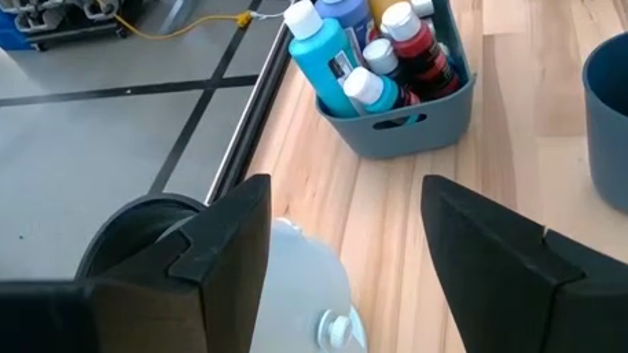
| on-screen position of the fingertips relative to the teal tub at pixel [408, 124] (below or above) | below |
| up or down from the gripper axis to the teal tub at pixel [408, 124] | down |
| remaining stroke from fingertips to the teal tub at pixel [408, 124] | 10.7in |
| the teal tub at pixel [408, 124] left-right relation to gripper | right |
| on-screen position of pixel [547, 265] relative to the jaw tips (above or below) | below |
